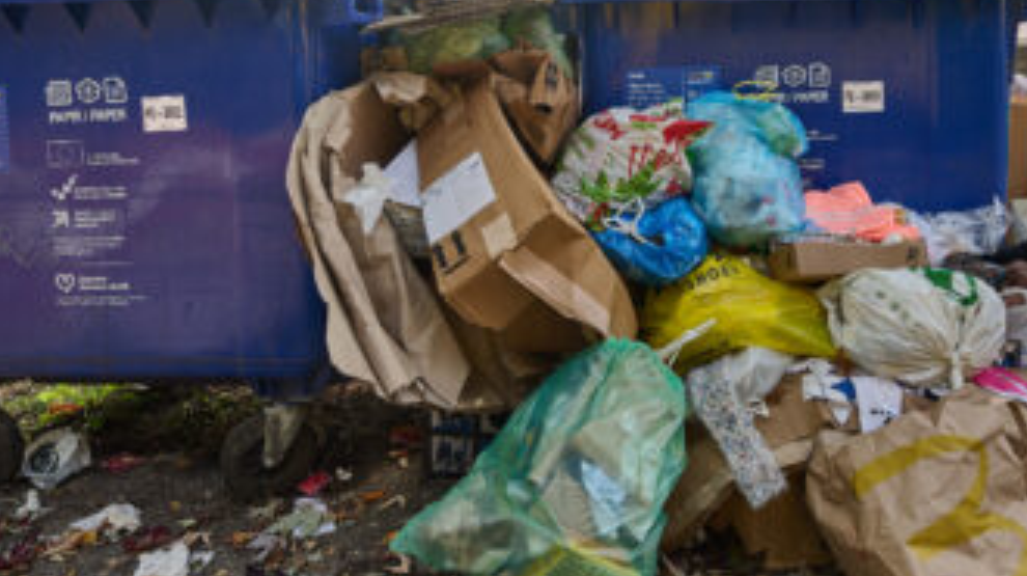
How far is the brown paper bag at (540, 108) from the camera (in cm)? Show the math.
Endpoints: (498, 53), (557, 157)
Physical size ≈ 33.6 cm
Apparent size = √((557 - 498)² + (157 - 53)²) = 120 px
Focal length ≈ 930 px
Depth = focal length × physical size / apparent size = 930 × 33.6 / 120 = 260.4 cm
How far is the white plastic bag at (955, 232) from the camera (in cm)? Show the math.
Endpoints: (919, 233), (1010, 222)
Physical size ≈ 27.3 cm
Apparent size = √((1010 - 919)² + (233 - 222)²) = 92 px
Depth = focal length × physical size / apparent size = 930 × 27.3 / 92 = 276.0 cm
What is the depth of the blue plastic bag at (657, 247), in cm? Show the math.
Endpoints: (608, 258), (707, 228)
Physical size ≈ 26.7 cm
Apparent size = √((707 - 608)² + (258 - 228)²) = 103 px
Depth = focal length × physical size / apparent size = 930 × 26.7 / 103 = 241.1 cm
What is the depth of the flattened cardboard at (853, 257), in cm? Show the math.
Endpoints: (767, 264), (927, 250)
Physical size ≈ 41.2 cm
Apparent size = √((927 - 767)² + (264 - 250)²) = 161 px
Depth = focal length × physical size / apparent size = 930 × 41.2 / 161 = 238.0 cm
